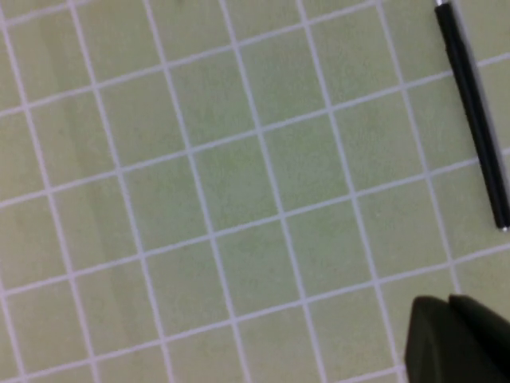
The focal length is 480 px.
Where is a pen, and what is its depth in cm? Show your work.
Location: (470, 89)
Endpoints: (466, 117), (487, 111)
Apparent size = √((487 − 466)² + (117 − 111)²) = 22 px
True size ≈ 1.2 cm
Distance from the camera = focal length × true size ÷ apparent size = 480 × 1.2 ÷ 22 = 26.2 cm
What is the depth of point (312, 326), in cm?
26.4
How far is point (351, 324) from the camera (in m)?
0.263
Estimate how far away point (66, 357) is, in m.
0.274
